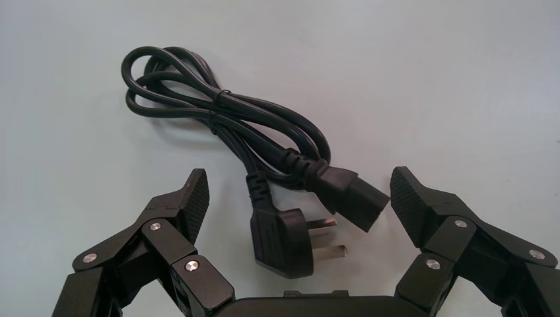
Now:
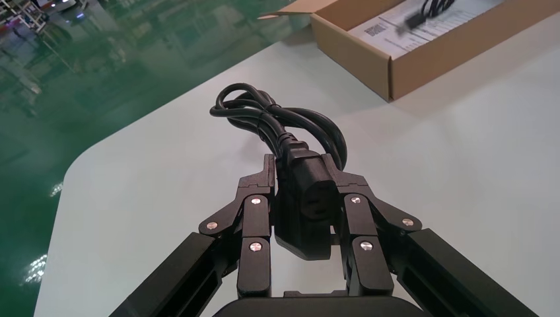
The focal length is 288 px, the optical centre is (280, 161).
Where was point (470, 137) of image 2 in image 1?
out of view
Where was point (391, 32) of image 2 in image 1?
out of view
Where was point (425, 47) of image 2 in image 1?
out of view
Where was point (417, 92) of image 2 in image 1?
out of view
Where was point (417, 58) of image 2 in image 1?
out of view
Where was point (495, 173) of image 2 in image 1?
out of view
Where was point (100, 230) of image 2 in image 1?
out of view
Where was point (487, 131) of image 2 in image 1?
out of view
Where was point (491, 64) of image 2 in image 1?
out of view
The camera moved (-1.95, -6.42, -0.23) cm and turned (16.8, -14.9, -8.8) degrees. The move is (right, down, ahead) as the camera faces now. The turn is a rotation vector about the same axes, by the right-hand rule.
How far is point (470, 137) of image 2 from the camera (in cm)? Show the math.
Same point in image 1: out of view, so can't triangulate
Depth by eye ≈ 25.2 cm
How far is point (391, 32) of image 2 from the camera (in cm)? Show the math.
Same point in image 1: out of view, so can't triangulate
Depth by eye ≈ 40.1 cm
